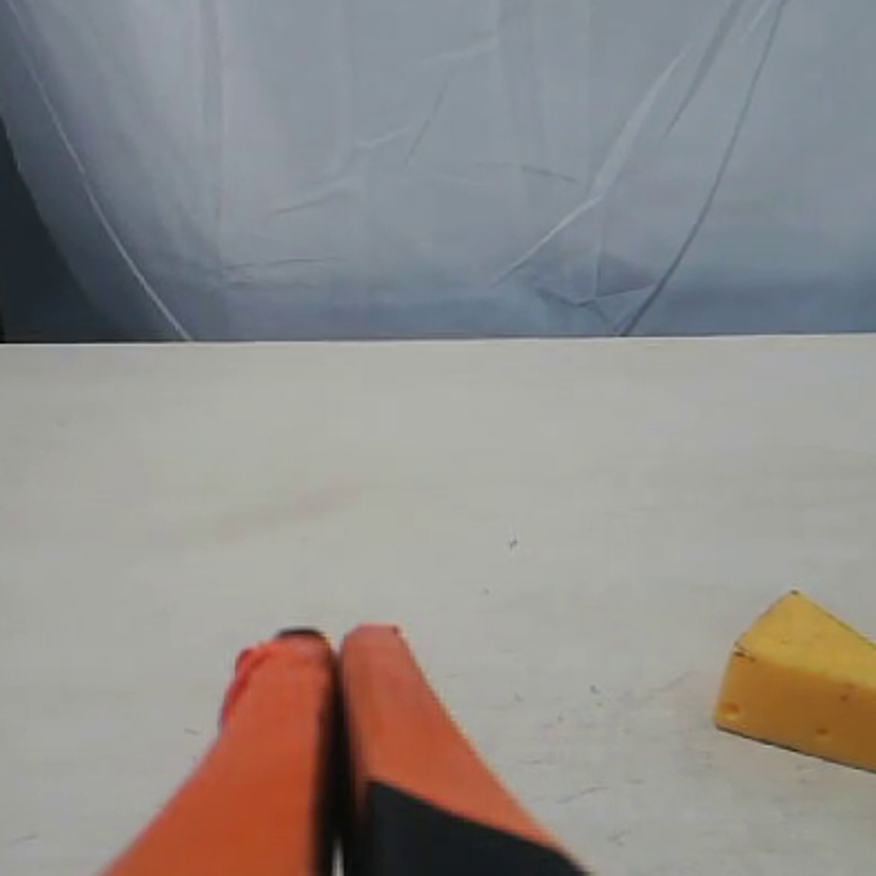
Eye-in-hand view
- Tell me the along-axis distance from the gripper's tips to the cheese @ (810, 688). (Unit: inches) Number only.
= 8.1
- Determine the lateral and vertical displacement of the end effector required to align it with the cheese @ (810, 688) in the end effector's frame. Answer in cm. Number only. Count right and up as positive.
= 15.7, -13.5
